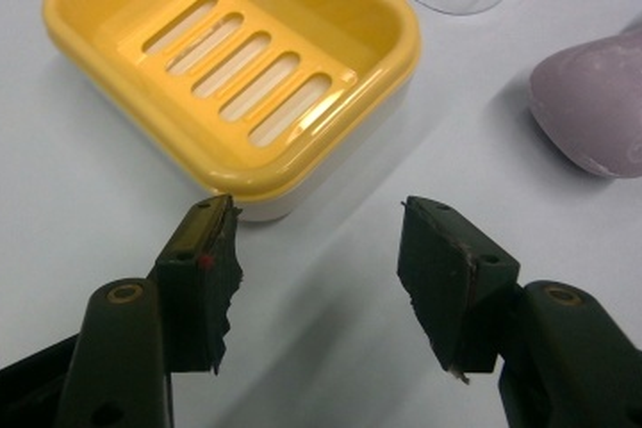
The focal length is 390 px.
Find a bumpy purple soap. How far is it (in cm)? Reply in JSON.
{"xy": [605, 102], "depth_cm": 11.9}
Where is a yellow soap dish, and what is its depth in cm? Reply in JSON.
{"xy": [236, 88], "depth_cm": 16.0}
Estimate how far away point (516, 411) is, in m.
0.065
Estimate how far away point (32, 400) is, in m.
0.061
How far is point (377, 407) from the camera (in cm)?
12.3
